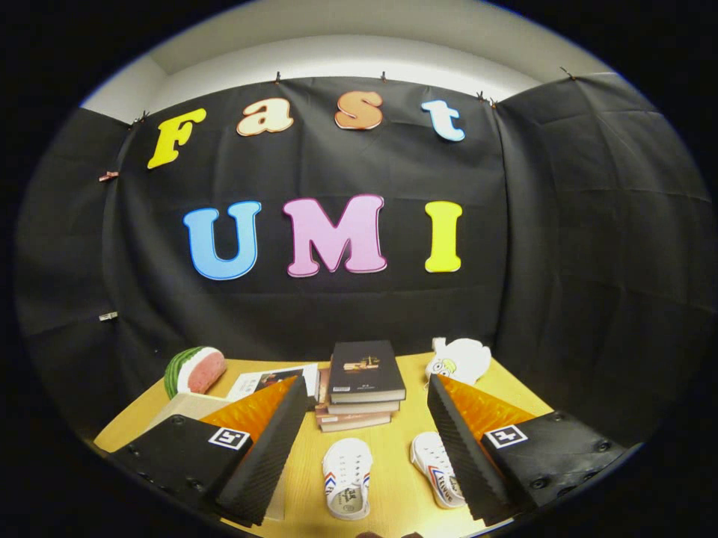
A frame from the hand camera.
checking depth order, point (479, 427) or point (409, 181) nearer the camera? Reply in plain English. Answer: Pretty sure it's point (479, 427).
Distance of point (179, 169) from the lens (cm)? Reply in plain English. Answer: The depth is 74.8 cm.
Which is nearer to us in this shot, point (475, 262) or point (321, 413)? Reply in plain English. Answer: The nearer one is point (321, 413).
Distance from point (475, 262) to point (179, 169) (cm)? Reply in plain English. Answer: ~137.9 cm
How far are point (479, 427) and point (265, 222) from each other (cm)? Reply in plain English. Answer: Around 91.6 cm.
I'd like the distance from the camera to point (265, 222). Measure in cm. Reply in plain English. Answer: Roughly 85.1 cm from the viewpoint.
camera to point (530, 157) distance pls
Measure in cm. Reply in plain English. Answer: I'd estimate 80.1 cm.
